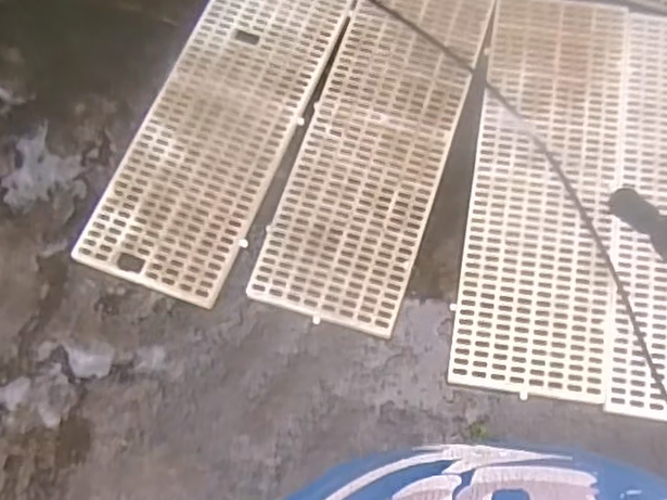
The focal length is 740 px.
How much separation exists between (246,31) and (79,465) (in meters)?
0.973

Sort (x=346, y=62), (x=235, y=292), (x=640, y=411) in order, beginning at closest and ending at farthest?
(x=640, y=411)
(x=235, y=292)
(x=346, y=62)

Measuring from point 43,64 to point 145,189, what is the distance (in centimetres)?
42.7

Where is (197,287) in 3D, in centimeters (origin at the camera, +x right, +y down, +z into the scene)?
(-26.8, 7.6, 151.3)

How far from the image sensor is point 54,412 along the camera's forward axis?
4.851ft

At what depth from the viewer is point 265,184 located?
158.3 centimetres

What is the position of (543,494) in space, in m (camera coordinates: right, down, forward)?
(0.092, 0.107, 0.315)

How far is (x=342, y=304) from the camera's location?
148.0 cm

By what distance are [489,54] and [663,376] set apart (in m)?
0.792

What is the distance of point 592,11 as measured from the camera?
66.28 inches

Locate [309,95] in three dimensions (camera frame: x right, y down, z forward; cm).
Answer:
(-5.0, -33.9, 164.9)

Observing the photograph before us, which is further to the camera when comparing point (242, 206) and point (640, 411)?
point (242, 206)

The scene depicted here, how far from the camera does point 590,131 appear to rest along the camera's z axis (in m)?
1.574

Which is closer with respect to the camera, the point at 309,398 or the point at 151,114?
the point at 309,398

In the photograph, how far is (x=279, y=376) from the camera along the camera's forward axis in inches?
57.55

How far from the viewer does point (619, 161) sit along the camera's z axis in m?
1.548

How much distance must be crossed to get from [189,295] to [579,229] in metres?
0.804

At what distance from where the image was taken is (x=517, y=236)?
149.9 centimetres

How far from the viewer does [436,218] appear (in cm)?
153.8

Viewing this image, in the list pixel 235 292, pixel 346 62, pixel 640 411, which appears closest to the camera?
pixel 640 411

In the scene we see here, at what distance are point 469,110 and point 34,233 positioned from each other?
956 mm

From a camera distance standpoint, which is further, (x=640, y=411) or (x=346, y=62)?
(x=346, y=62)

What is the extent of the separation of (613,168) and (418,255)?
0.463 meters
